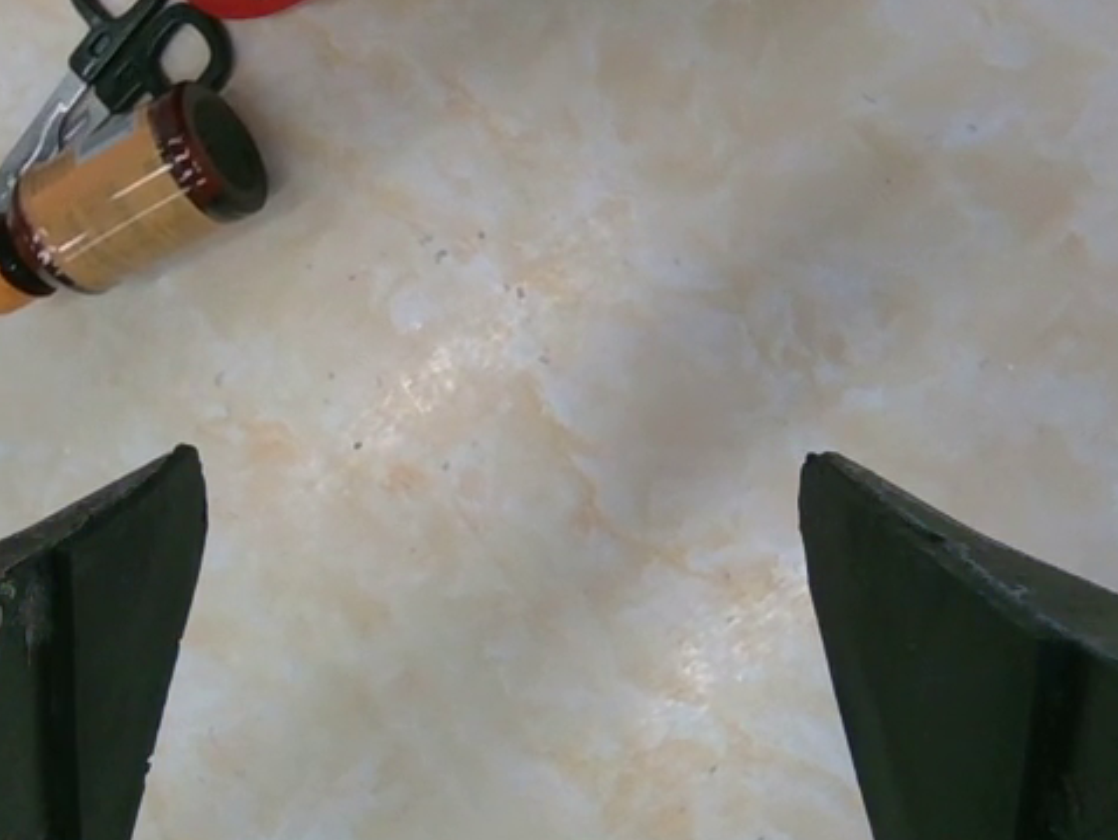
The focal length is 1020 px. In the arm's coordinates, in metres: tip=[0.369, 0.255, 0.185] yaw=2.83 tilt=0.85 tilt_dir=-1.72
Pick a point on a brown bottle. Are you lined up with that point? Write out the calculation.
Brown bottle: pixel (157, 176)
Going straight down, the gripper lands at: (610, 384)
Error right in the image ≈ -0.128 m
Error up in the image ≈ 0.062 m
Image right, in the arm's axes = (cos(yaw), sin(yaw)) = (cos(2.83), sin(2.83)) = (-0.952, 0.307)
Image up, in the arm's axes = (-sin(yaw), cos(yaw)) = (-0.307, -0.952)
Move = error right × image right + error up × image up = -0.128 × (-0.952, 0.307) + 0.062 × (-0.307, -0.952) = (0.103, -0.098) m
Goal = tip + move = (0.369, 0.255) + (0.103, -0.098) = (0.472, 0.157) m
Length of the move = √(0.103² + (-0.098)²) = 0.142 m
Lined up (within 0.02 m)? 0.142 ≥ 0.02, so no
